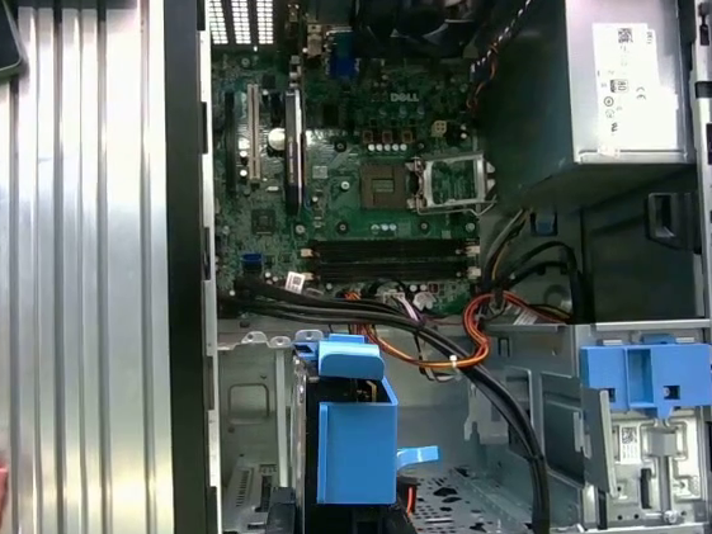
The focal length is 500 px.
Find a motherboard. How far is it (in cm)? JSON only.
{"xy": [352, 180], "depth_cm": 45.8}
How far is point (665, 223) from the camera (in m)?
0.329
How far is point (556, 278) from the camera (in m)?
0.476
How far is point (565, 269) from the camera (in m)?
0.474
